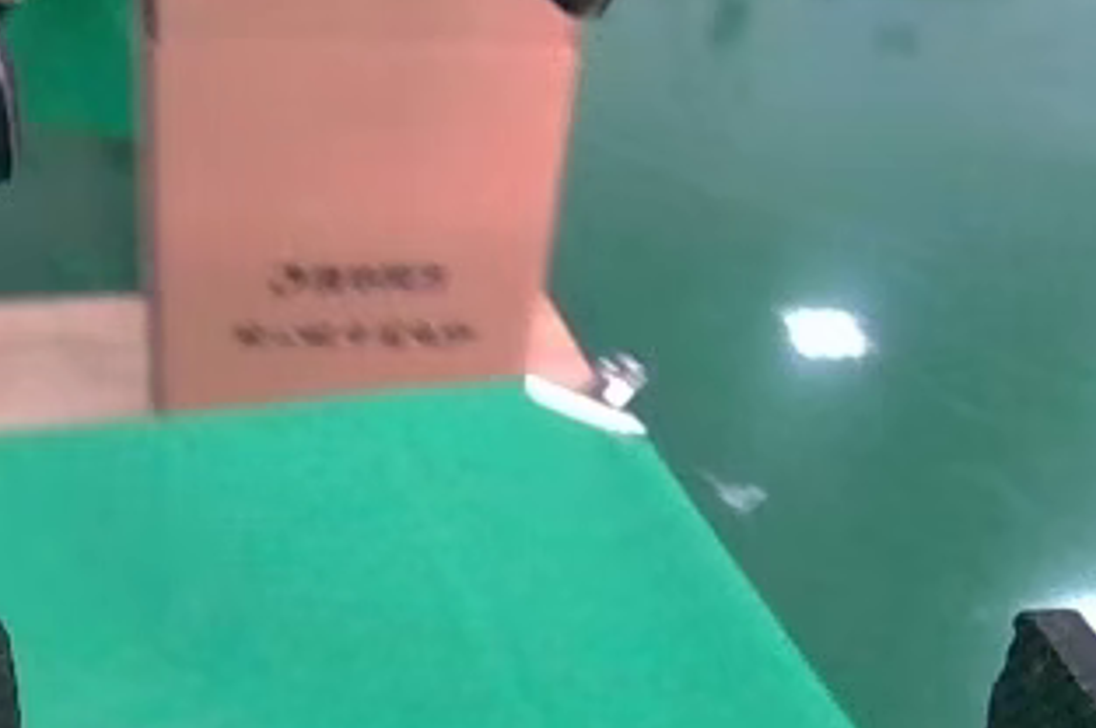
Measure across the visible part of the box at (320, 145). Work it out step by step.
Real size ≈ 38.9 cm
Endpoints: (145, 145), (565, 145)
Apparent size = 565 - 145 = 420 px
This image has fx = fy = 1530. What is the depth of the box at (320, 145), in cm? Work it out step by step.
Distance = focal length · real size / apparent size = 1530 · 38.9 / 420 = 141.7 cm
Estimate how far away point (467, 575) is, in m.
0.792
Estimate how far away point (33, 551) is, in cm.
77.8
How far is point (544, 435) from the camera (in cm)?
89.7
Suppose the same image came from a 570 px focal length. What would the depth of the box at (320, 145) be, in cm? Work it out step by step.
Distance = focal length · real size / apparent size = 570 · 38.9 / 420 = 52.8 cm
